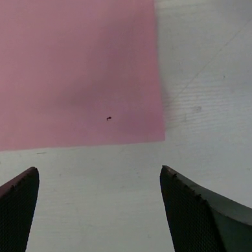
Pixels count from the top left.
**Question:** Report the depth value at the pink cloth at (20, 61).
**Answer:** 21.2 centimeters

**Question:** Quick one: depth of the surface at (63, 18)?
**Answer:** 19.8 centimeters

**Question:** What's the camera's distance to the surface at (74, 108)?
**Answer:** 22.5 centimeters

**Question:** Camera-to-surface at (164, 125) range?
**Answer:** 22.7 centimeters

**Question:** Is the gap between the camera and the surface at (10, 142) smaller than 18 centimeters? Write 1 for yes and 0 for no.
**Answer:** 0

